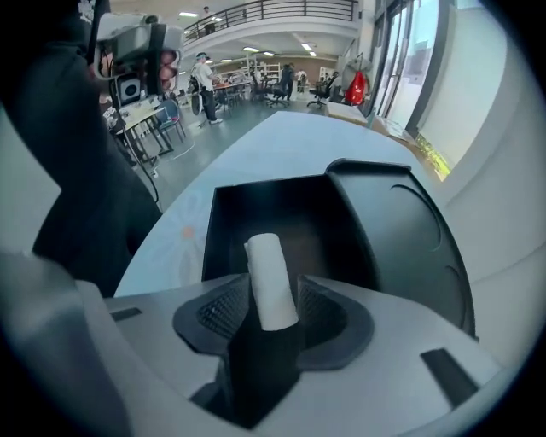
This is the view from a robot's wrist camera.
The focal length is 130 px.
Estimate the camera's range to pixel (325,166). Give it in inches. 9.8 inches or so.
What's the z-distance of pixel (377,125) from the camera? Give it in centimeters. Looks like 68.4 centimeters.
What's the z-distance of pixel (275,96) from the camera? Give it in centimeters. About 289.3 centimeters from the camera.
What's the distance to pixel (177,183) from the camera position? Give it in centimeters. 134.9 centimeters from the camera.
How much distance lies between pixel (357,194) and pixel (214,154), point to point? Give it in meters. Best guess: 1.965 meters.
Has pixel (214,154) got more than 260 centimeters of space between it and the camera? No
